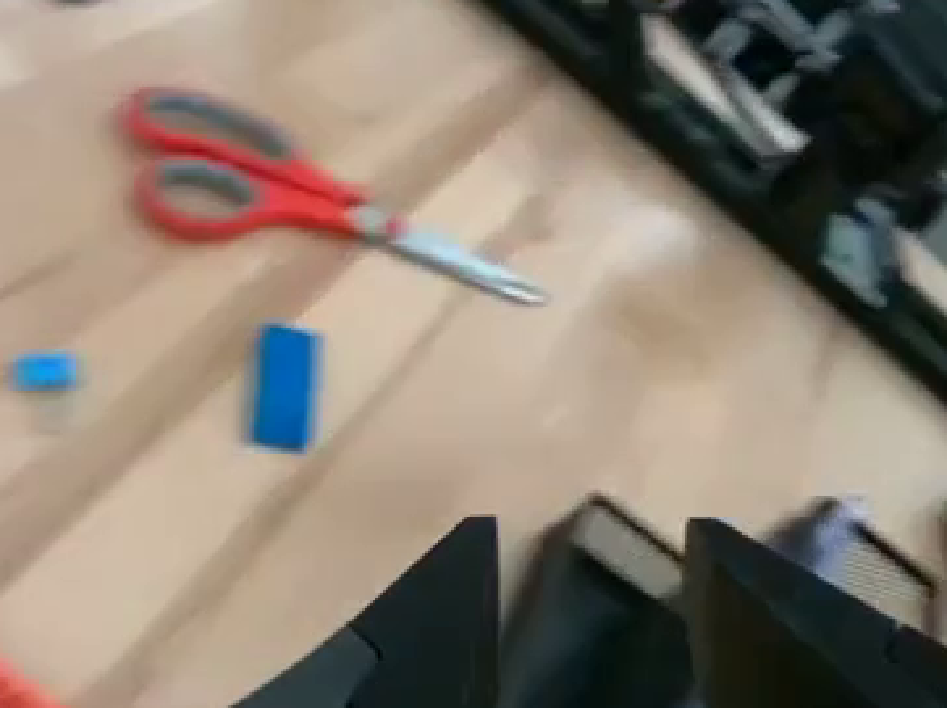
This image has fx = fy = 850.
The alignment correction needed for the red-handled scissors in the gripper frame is 122 mm to the left and 28 mm up.
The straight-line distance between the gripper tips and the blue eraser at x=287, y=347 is 224 mm.
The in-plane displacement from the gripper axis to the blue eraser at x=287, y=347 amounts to 91 mm to the left and 34 mm down.
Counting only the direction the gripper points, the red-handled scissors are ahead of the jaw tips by 257 mm.
